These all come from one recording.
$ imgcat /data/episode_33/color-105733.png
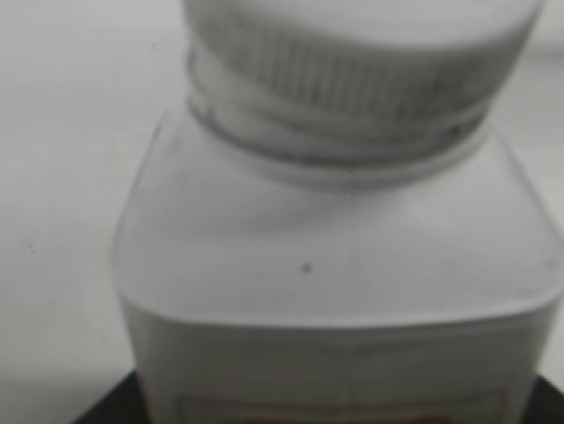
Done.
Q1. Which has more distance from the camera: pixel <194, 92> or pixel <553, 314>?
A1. pixel <194, 92>

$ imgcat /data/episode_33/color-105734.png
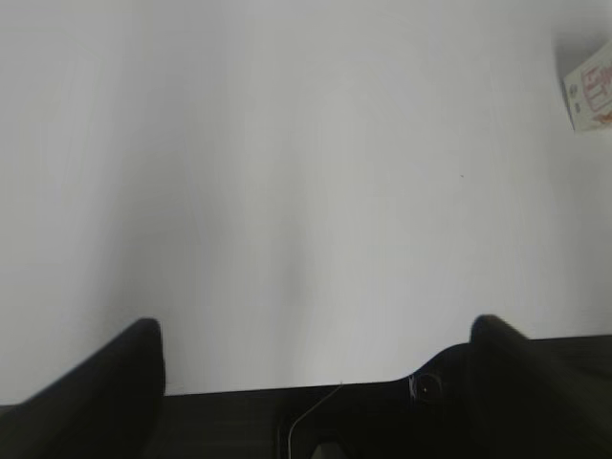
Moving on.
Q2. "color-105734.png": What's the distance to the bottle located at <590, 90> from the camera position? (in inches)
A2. 14.4 inches

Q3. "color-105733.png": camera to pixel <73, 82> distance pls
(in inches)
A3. 12.4 inches

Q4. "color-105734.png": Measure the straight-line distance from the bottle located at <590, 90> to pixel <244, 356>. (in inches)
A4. 13.0 inches

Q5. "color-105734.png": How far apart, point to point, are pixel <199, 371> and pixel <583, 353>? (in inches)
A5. 11.0 inches

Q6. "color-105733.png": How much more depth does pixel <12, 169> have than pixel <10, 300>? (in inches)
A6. 2.3 inches

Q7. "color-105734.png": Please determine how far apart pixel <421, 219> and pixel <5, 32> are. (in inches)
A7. 14.6 inches

